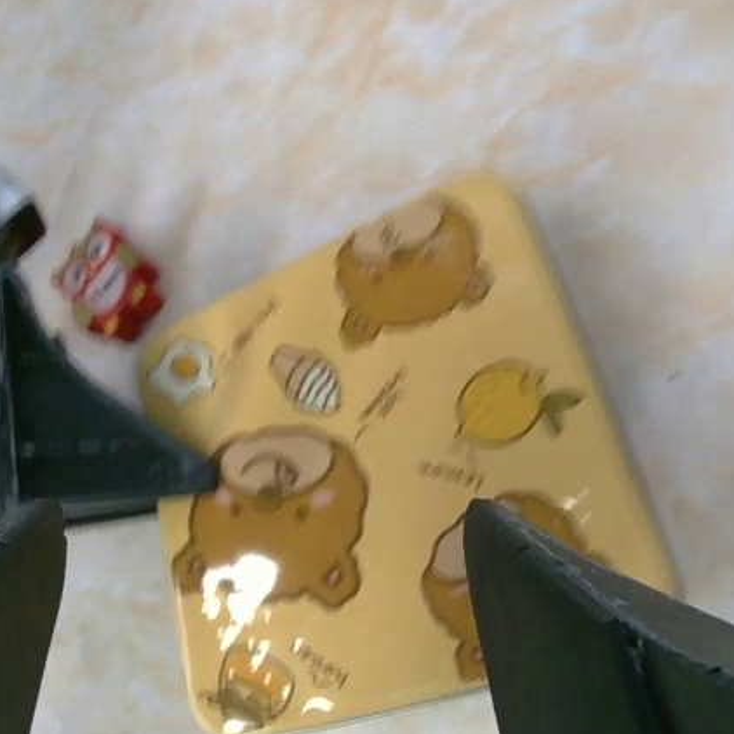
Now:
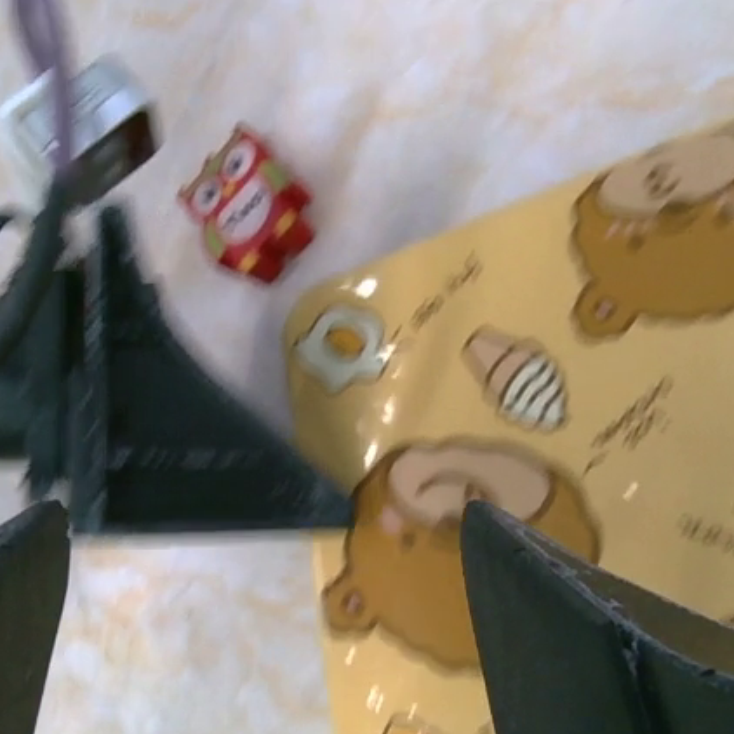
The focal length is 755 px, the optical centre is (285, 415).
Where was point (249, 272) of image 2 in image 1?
[113, 334]
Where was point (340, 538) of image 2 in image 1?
[184, 518]
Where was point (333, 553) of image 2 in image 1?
[179, 532]
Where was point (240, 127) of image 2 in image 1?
[98, 220]
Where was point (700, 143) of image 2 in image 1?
[408, 209]
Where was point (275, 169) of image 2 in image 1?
[129, 251]
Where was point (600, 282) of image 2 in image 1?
[357, 307]
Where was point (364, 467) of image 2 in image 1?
[209, 453]
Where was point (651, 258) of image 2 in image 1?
[385, 288]
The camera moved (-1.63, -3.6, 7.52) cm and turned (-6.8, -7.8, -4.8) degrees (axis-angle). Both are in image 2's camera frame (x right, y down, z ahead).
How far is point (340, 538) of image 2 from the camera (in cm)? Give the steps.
Match in image 1: (184, 518)
Lens distortion: small
Without the rotation = (184, 518) rotated by (6.8, 7.8, 4.8) degrees = (283, 423)
Disparity in y = 423 - 538 = -115 px
Pixels from centre = 423 - 415 = 8 px
Depth = (focal length * move down - pixels from centre * move ahead) / disparity = (755 * (-3.6) - 8 * 7.52) / (-115) = (-2718 - 60.16) / (-115) = -2778.16 / (-115) = 24.2 cm
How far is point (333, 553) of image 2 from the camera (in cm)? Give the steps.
Match in image 1: (179, 532)
Lens distortion: small
Without the rotation = (179, 532) rotated by (6.8, 7.8, 4.8) degrees = (278, 436)
Disparity in y = 436 - 553 = -117 px
Pixels from centre = 436 - 415 = 21 px
Depth = (focal length * move down - pixels from centre * move ahead) / disparity = (755 * (-3.6) - 21 * 7.52) / (-117) = (-2718 - 157.92) / (-117) = -2875.92 / (-117) = 24.6 cm
